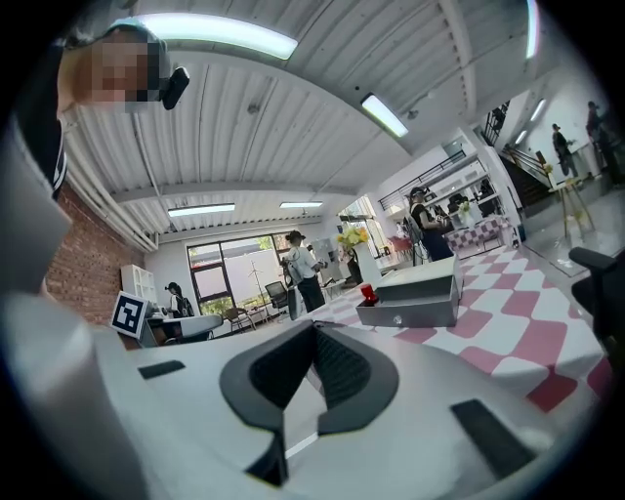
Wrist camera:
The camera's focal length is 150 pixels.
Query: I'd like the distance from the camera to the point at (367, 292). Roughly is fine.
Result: Roughly 0.4 metres from the viewpoint.
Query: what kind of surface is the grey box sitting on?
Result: it's on a table with a pink and white checkered covering.
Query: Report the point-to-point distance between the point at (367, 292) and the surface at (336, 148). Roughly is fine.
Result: Around 2.9 metres.
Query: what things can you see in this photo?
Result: there's a grey box, a small red object, yellow flowers, a black and white marker, some chairs and several people.
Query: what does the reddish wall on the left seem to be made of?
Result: brick
